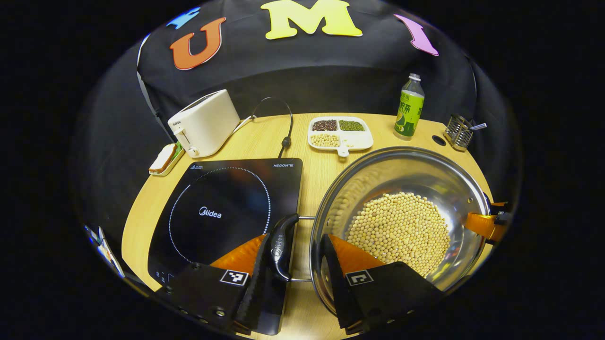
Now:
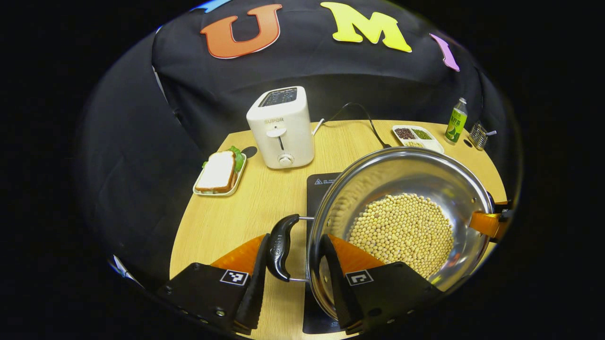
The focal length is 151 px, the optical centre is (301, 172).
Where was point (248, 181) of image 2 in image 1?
[179, 166]
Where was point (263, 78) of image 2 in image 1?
[211, 83]
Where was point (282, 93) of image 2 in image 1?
[203, 98]
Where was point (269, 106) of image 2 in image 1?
[183, 111]
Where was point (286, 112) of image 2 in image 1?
[183, 116]
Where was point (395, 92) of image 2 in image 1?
[337, 83]
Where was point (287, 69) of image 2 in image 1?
[226, 74]
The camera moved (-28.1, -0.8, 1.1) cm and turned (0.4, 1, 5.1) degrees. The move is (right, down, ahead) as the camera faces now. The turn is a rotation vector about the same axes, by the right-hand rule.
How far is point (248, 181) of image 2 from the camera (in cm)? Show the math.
In image 1: (179, 166)
Lens distortion: too large to triangulate
Estimated depth ≈ 35.3 cm
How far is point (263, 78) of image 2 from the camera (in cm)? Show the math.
In image 1: (211, 83)
Lens distortion: too large to triangulate
Estimated depth ≈ 41.1 cm
